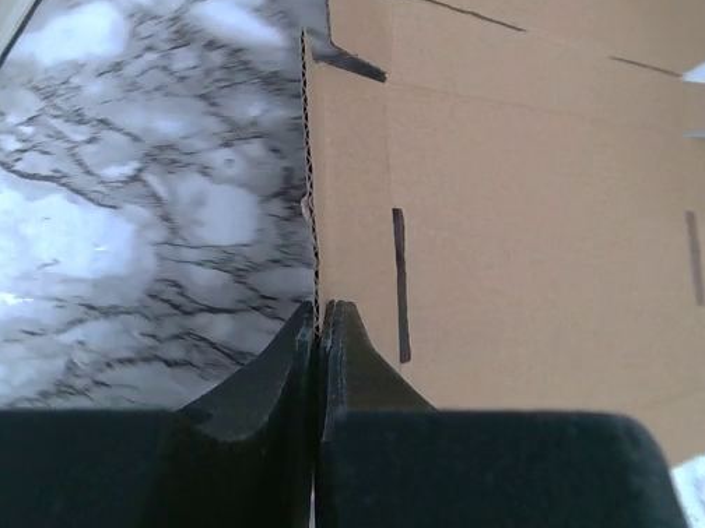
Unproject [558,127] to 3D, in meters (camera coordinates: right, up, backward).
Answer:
(0.092, 0.061, -0.241)

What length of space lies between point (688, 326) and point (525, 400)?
0.384 feet

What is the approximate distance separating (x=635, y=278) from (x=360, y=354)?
0.205 meters

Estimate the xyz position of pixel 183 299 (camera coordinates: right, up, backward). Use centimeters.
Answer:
(-5.4, -1.1, -17.6)

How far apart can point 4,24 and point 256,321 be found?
0.116 metres

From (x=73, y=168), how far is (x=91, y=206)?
0.041 ft

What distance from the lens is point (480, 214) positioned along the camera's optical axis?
8.53 inches

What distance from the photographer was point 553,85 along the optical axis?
0.792 ft

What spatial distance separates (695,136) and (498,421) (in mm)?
320

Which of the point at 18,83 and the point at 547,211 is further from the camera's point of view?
the point at 547,211

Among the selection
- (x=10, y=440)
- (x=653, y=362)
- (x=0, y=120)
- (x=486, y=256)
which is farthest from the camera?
(x=653, y=362)

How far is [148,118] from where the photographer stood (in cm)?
17.5

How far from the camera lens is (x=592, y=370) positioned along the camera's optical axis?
241 mm

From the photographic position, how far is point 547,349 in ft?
0.752

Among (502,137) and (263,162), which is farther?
(502,137)

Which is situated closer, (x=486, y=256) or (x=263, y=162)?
(x=263, y=162)

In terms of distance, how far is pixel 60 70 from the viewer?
6.50 inches

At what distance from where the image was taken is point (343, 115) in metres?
0.186

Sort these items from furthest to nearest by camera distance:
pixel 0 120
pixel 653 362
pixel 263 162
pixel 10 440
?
pixel 653 362
pixel 263 162
pixel 0 120
pixel 10 440

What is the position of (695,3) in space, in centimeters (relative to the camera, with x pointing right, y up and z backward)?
(19.0, 14.4, -29.6)

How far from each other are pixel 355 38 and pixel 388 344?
106mm

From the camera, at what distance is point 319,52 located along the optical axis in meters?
0.203

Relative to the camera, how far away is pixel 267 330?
0.187 m
